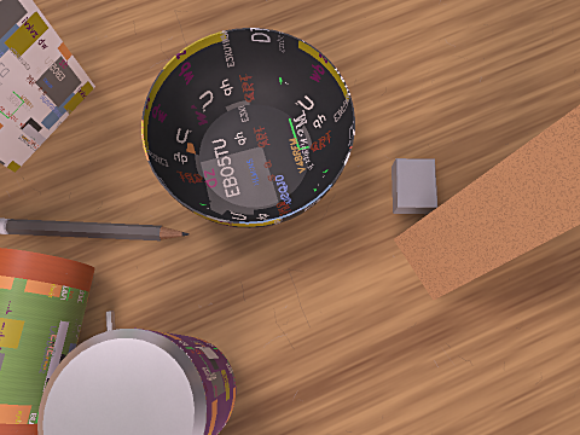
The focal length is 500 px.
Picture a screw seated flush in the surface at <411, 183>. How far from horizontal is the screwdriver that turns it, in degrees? 90
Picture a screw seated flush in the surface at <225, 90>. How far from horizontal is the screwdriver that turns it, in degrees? 38
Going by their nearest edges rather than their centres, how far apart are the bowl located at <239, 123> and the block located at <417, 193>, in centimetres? 4
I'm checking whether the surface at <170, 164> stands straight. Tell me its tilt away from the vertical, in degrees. 28
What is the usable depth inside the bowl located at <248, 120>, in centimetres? 5
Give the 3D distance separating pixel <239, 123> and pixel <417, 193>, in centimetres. 13
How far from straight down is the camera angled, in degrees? 15
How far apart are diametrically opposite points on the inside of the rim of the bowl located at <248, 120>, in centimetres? 12
